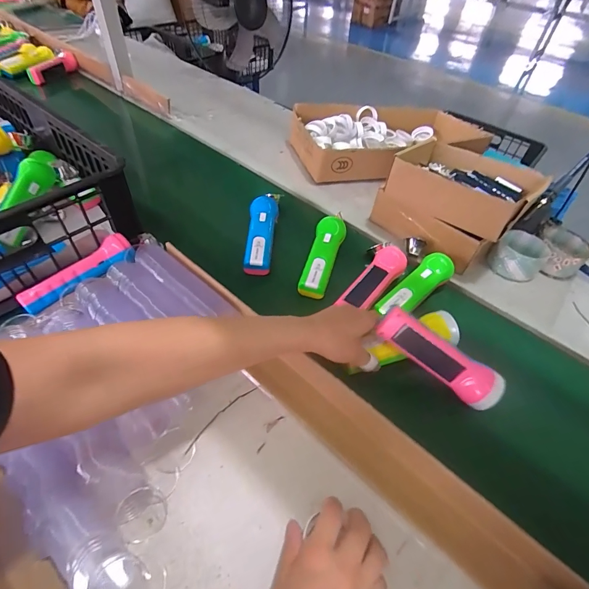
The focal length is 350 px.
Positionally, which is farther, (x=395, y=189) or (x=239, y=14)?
(x=239, y=14)

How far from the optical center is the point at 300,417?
0.416m

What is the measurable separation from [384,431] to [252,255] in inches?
12.65

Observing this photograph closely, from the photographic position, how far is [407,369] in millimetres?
531

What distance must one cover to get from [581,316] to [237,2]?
123.9 centimetres

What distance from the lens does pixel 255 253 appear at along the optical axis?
1.847 feet

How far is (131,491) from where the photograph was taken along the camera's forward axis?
1.121 ft

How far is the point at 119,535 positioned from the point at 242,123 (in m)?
0.928

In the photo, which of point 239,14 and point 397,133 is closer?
point 397,133

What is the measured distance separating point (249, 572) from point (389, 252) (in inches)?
17.87

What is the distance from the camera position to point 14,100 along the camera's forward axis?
625 mm

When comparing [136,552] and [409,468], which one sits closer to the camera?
[136,552]

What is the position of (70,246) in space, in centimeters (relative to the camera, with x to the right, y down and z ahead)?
(-32.0, -6.9, 50.2)

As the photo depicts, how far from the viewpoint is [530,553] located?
30.8 cm

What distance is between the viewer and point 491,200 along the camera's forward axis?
51.7 centimetres

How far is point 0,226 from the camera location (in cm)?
41.1

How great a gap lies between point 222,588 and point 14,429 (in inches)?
8.98

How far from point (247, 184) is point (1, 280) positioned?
0.488 m

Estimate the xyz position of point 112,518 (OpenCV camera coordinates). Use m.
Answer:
(-0.168, 0.208, 0.325)

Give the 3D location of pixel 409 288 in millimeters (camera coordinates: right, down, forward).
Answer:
(177, -10, 538)

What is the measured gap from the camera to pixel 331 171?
742 mm

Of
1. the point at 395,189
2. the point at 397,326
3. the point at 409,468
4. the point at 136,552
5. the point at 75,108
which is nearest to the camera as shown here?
the point at 136,552

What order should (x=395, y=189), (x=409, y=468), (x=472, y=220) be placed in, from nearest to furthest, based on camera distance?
(x=409, y=468) < (x=472, y=220) < (x=395, y=189)
